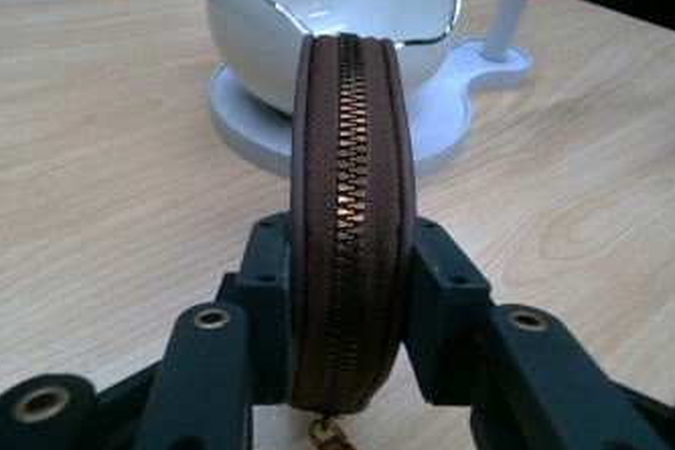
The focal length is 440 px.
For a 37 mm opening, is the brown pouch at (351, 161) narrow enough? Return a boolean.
True

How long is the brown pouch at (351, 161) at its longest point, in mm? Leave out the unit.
89

